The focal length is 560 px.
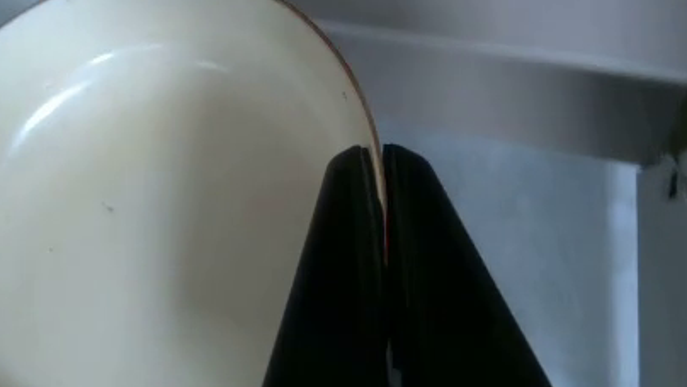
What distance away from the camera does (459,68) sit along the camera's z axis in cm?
62.0

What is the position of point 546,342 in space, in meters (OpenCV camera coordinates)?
(0.253, 0.185, 0.704)

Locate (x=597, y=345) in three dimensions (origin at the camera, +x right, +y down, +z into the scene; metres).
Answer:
(0.310, 0.186, 0.688)

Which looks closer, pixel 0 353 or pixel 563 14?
pixel 0 353

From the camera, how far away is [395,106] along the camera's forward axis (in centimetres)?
63.8

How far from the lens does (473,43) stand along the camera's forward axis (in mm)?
353

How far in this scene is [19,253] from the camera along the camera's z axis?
16.5 cm

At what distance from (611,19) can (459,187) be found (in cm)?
41.9

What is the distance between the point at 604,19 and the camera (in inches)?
13.14

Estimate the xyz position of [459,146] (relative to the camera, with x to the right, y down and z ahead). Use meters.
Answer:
(0.155, -0.063, 0.744)

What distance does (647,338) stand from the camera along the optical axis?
1.659 ft

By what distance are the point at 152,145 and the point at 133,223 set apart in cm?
2.4

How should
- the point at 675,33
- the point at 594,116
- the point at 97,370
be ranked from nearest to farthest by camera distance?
the point at 97,370, the point at 675,33, the point at 594,116

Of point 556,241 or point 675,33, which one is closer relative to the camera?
point 675,33

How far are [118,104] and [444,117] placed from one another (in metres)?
0.492

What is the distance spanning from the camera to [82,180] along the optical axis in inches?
6.67

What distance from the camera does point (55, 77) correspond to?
169 millimetres

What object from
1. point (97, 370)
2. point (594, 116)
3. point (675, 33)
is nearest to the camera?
point (97, 370)

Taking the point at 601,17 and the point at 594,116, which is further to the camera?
the point at 594,116

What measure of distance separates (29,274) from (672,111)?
500mm

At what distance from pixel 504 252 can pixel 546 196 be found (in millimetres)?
89

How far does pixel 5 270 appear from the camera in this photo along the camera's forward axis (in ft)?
0.536

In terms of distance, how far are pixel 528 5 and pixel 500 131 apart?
273 millimetres
